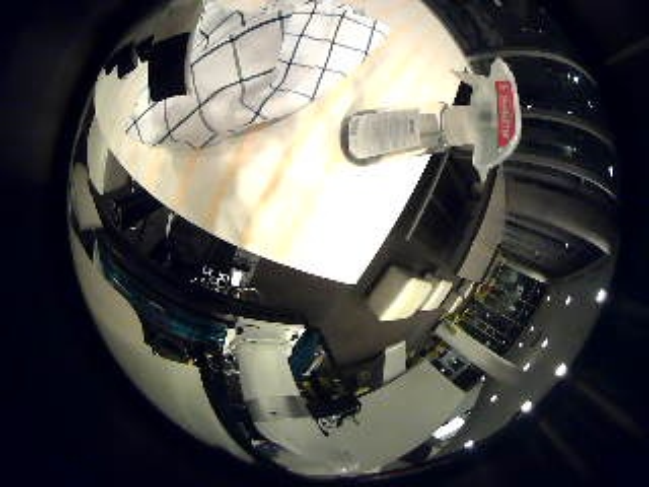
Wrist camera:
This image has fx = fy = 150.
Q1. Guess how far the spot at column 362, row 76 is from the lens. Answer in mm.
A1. about 250 mm

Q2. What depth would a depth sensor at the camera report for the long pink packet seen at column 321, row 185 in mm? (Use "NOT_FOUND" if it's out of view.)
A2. NOT_FOUND

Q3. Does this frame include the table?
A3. yes

